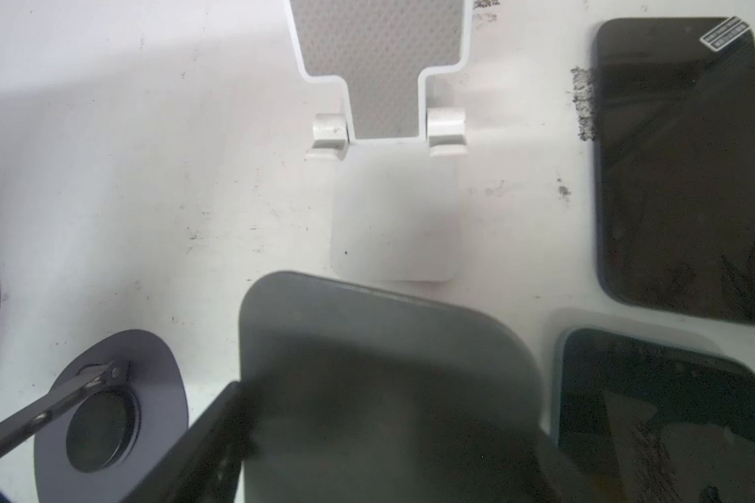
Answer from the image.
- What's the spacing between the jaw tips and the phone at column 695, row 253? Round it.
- The phone at column 695, row 253 is 6in away.
